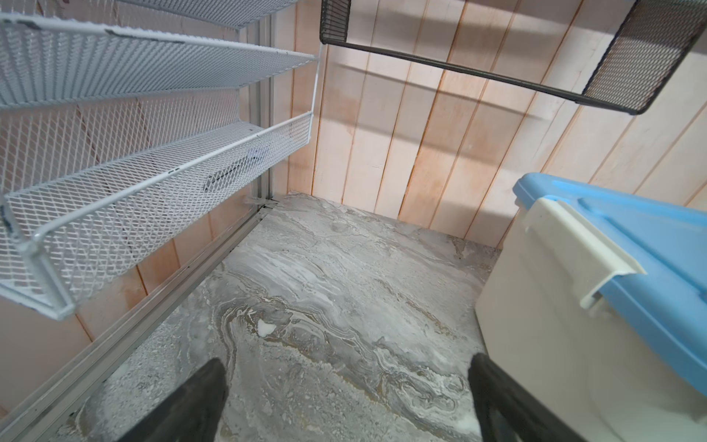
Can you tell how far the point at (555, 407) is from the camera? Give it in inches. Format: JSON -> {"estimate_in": 7.5}
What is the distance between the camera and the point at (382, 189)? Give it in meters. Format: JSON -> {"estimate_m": 0.492}
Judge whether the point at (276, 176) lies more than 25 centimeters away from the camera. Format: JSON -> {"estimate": true}
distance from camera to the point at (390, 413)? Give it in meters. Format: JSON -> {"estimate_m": 0.231}
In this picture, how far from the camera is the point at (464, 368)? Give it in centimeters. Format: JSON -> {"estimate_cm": 28.0}
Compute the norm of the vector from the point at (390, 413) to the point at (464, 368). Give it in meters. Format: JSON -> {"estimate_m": 0.105}
